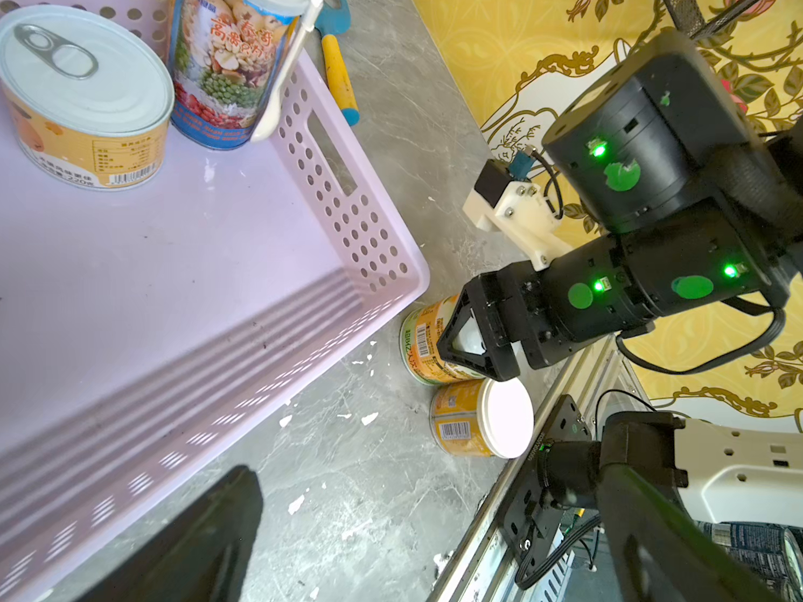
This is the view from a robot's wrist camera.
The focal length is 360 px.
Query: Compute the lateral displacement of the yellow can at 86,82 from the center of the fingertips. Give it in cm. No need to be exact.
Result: 19 centimeters to the left
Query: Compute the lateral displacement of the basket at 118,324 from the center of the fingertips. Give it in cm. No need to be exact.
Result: 19 centimeters to the left
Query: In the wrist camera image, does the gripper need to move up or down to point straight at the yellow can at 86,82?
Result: up
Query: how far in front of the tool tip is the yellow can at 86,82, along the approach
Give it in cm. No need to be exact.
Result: 16 centimeters
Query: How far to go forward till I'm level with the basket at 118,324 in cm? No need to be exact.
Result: 13 centimeters
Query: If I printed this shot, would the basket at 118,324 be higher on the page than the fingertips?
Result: yes
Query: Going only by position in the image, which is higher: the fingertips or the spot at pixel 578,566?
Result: the fingertips
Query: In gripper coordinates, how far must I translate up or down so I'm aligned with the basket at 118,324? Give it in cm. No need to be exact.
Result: 3 centimeters down
